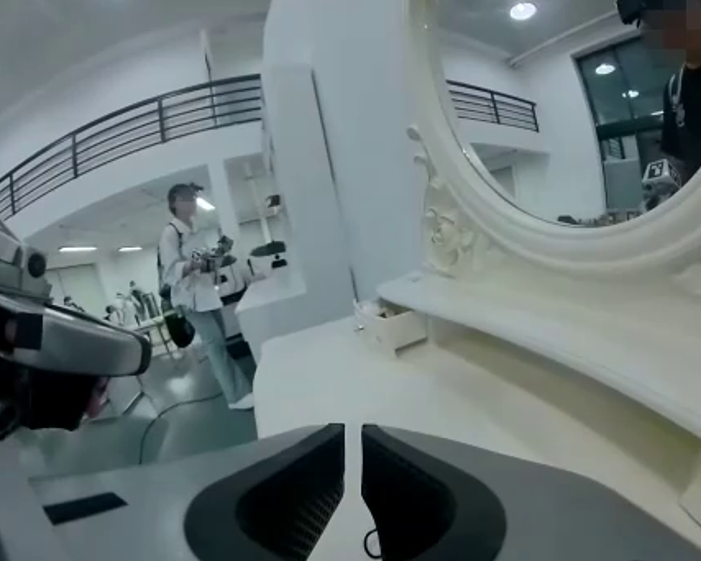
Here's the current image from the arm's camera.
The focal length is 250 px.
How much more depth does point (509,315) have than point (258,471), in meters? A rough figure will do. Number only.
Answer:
0.22
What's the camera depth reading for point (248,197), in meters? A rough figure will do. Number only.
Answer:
3.75
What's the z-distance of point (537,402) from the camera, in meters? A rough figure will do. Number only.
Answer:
0.23
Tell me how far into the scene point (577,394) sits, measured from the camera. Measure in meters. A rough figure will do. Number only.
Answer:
0.22
